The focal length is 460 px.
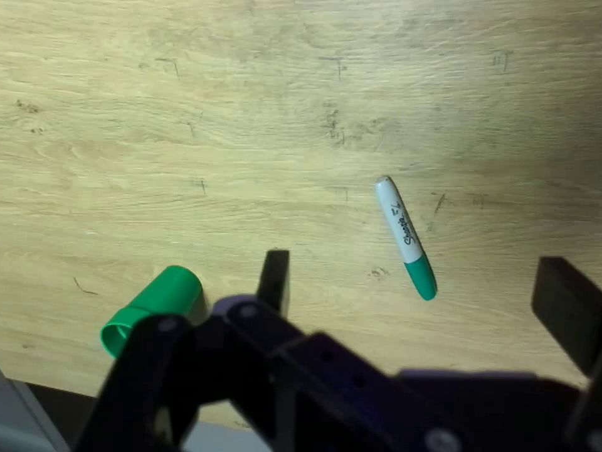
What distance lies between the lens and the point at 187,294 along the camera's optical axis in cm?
54.8

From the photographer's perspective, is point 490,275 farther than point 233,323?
Yes

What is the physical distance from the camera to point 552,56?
32.0cm

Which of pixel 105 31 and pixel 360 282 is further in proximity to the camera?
pixel 360 282

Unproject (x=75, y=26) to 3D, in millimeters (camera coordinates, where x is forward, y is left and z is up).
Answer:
(419, 201, 178)

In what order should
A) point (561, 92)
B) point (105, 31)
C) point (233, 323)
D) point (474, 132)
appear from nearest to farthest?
point (233, 323) → point (561, 92) → point (474, 132) → point (105, 31)

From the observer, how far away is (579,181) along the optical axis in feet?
1.193

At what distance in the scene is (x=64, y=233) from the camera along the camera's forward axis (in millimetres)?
583

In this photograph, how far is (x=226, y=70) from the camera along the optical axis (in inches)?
15.73

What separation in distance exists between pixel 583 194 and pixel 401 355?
10.58 inches

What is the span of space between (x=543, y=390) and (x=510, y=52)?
0.302 meters

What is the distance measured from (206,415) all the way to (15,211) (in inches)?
16.95

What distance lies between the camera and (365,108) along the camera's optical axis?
1.251ft

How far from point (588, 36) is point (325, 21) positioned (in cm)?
18.5

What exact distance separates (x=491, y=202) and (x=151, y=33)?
1.076 ft

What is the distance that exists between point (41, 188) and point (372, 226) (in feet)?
1.277

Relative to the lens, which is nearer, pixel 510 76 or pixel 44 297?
pixel 510 76

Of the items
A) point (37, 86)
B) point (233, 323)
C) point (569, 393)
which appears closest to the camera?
point (569, 393)

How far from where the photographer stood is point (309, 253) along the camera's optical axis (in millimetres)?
486

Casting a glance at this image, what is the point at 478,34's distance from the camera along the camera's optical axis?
32.6 centimetres

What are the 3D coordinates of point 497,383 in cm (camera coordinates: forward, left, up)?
(9.3, -4.0, -3.2)

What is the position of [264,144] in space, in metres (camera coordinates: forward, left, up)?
(0.429, 0.034, 0.076)

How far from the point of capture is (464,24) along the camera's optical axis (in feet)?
1.069
